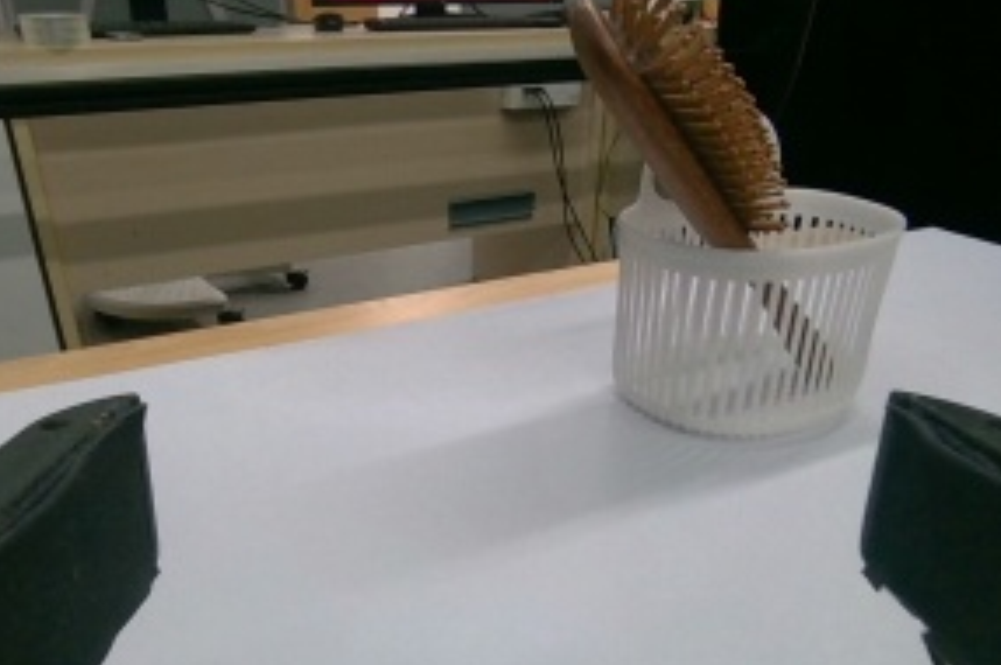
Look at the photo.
Question: which one is more distant the wooden paddle hairbrush at [673, 92] or the basket
Answer: basket

Question: Let me know the length of the wooden paddle hairbrush at [673, 92]. (Unit: meters)
Answer: 0.106

